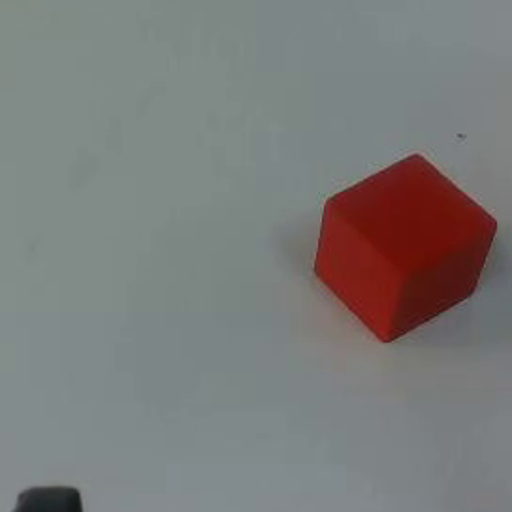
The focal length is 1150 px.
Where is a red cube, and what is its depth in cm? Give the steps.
Pixel: (405, 245)
Edges: (342, 303), (457, 188)
Apparent size = √((457 − 342)² + (303 − 188)²) = 163 px
Physical size ≈ 6.6 cm
Depth = focal length × physical size ÷ apparent size = 1150 × 6.6 ÷ 163 = 46.6 cm
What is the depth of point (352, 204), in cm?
46.4
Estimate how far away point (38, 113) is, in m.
0.573
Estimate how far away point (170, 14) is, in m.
0.621
